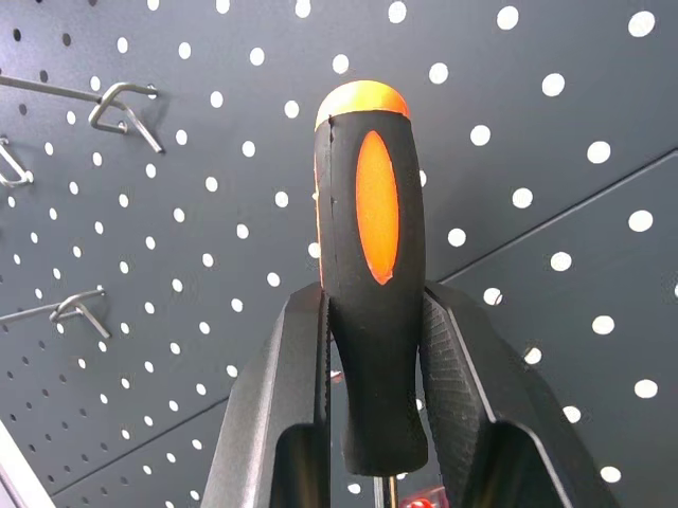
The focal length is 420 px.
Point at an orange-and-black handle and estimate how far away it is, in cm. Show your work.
Position in the image: (368, 187)
Endpoints: (363, 81), (383, 475)
Apparent span = √((383 - 363)² + (475 - 81)²) = 395 px
True span ≈ 8.6 cm
Depth = focal length · true span / apparent span = 420 · 8.6 / 395 = 9.1 cm
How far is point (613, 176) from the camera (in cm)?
12.8
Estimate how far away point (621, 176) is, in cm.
12.7
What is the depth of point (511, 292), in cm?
14.7
